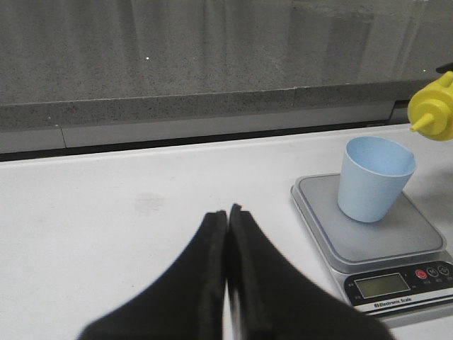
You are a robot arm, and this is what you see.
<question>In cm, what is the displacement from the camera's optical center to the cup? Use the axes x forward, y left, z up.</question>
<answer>(37.8, -15.7, -3.8)</answer>
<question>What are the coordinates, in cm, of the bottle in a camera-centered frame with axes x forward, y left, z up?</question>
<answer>(40.4, -23.4, 5.1)</answer>
